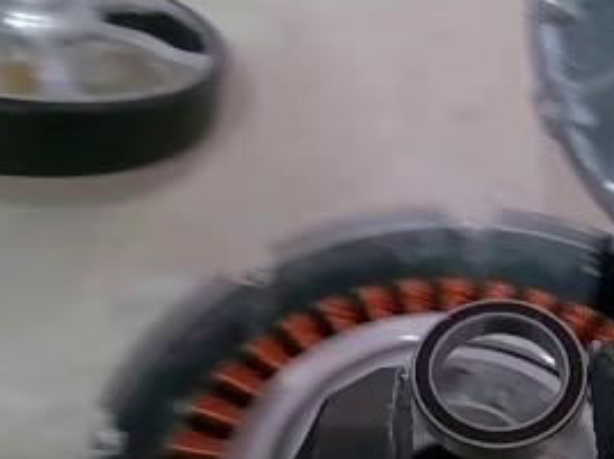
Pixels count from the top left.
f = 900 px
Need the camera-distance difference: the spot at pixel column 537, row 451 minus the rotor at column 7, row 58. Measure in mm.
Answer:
approximately -112 mm
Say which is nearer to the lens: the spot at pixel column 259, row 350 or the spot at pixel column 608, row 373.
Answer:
the spot at pixel column 608, row 373
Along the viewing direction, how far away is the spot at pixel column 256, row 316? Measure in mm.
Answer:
approximately 124 mm
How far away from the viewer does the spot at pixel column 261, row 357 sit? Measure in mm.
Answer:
approximately 121 mm
